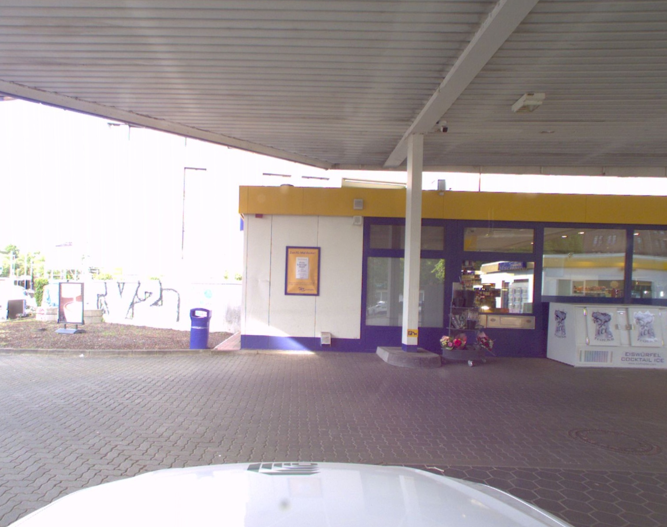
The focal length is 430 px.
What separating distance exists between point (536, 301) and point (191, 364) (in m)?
7.38

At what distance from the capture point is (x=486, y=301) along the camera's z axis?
40.7 ft

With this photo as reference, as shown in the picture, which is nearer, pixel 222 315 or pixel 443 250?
pixel 443 250

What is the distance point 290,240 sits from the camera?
9395 mm

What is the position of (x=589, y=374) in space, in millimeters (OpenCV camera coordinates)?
(4458, 1969, 8145)

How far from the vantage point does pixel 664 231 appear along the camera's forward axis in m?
11.0

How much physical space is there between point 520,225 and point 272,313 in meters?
5.63

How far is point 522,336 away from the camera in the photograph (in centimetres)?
977

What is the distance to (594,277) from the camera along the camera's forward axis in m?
15.1

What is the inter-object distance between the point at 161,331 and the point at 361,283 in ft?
27.7

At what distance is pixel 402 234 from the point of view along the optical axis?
955 centimetres

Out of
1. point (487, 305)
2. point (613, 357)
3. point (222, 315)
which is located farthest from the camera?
point (222, 315)

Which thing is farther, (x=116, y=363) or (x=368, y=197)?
(x=368, y=197)

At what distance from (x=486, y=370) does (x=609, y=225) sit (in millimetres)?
4643

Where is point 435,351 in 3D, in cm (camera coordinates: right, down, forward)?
(214, 190, 953)

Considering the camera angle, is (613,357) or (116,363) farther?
(613,357)

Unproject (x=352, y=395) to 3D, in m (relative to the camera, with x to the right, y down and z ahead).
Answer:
(0.23, 1.83, 5.98)

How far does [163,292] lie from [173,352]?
7.16m

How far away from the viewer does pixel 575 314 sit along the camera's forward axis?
29.5 ft

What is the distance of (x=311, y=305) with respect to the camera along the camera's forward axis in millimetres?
9345

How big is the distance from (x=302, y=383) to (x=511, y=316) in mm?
5366

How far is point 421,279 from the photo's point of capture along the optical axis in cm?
969

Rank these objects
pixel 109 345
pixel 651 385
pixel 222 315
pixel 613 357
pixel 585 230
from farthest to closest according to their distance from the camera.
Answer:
pixel 222 315 > pixel 585 230 > pixel 109 345 > pixel 613 357 > pixel 651 385
